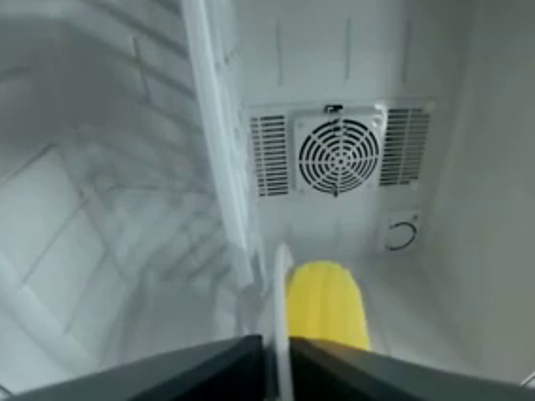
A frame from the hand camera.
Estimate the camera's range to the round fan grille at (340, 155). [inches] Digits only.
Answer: 10.4
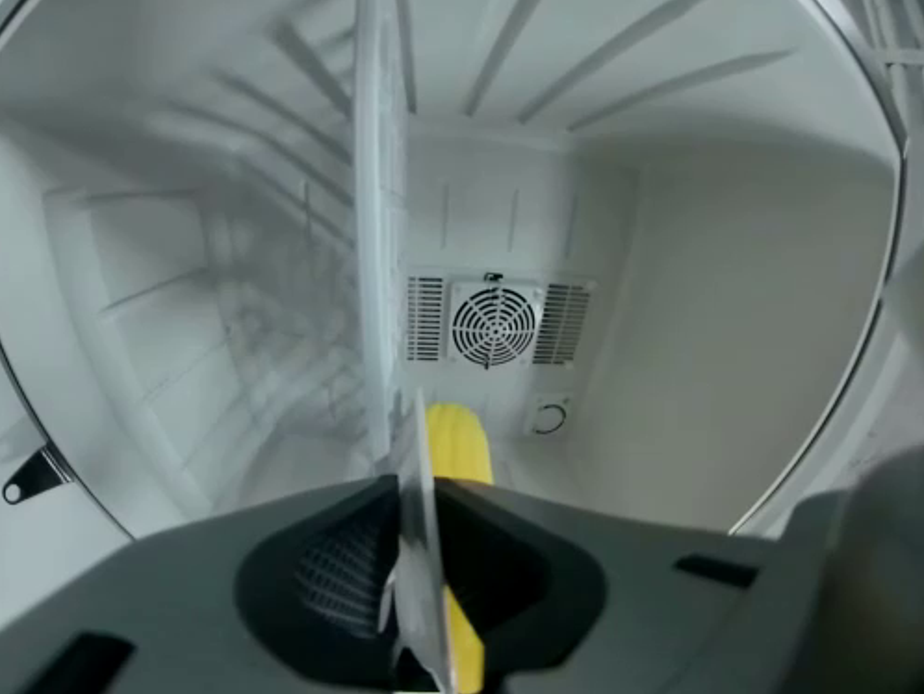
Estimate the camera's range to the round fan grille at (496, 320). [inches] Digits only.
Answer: 10.0
